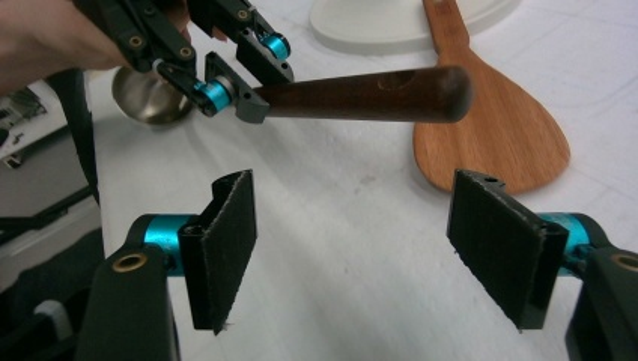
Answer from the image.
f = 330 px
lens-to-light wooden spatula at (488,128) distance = 182 millimeters.
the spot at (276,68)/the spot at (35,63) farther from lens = The spot at (35,63).
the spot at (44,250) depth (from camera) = 1232 millimeters.
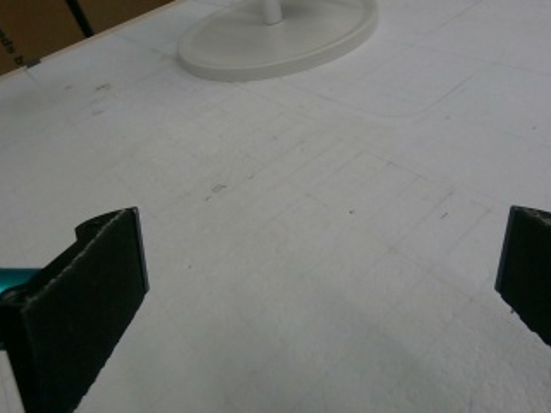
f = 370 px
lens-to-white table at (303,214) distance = 198 millimeters.
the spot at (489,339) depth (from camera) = 134 millimeters.
